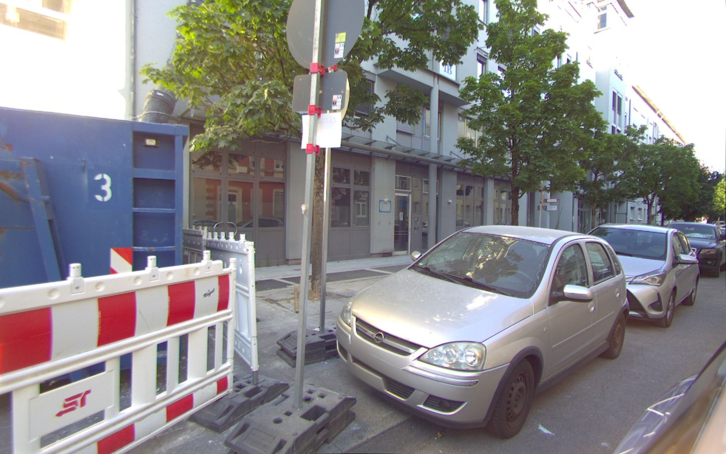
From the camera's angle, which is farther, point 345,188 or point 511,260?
point 345,188

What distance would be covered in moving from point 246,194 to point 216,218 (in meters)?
11.3

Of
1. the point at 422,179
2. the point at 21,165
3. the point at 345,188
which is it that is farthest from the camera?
the point at 422,179

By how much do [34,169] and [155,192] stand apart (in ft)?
2.61

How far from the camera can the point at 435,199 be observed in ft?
46.5

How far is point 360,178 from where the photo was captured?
1363 centimetres

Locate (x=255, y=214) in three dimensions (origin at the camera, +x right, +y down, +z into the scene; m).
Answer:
(-2.79, -0.22, 10.16)

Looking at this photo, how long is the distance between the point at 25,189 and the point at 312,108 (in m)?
2.06

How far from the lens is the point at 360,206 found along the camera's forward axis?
12892 mm

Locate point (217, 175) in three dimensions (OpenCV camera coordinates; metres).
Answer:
(-3.49, -1.13, 9.31)

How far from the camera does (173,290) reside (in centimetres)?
682

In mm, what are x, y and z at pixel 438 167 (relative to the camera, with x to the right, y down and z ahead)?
(3367, -2227, 15753)

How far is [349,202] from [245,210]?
3748 millimetres

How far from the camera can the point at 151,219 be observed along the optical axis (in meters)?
3.17

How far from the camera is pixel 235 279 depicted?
8.12 meters

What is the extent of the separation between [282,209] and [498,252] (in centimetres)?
795

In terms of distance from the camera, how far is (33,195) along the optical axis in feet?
8.33

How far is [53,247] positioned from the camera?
107 inches

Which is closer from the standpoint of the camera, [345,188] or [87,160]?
[87,160]

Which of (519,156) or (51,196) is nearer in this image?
(51,196)

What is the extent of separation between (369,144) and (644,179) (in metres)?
23.4

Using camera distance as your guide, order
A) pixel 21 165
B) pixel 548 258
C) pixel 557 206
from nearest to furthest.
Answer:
pixel 21 165 → pixel 548 258 → pixel 557 206

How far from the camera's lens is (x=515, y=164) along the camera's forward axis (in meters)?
11.7
